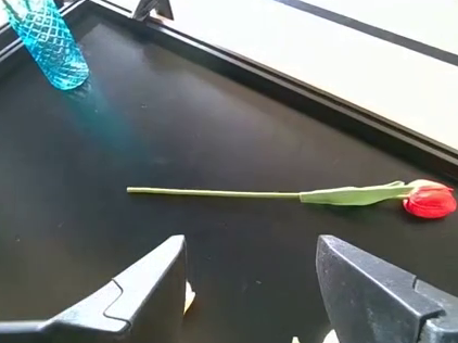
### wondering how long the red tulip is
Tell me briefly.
About 49 mm.

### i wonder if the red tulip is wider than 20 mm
Yes

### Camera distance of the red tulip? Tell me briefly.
That's 336 mm.

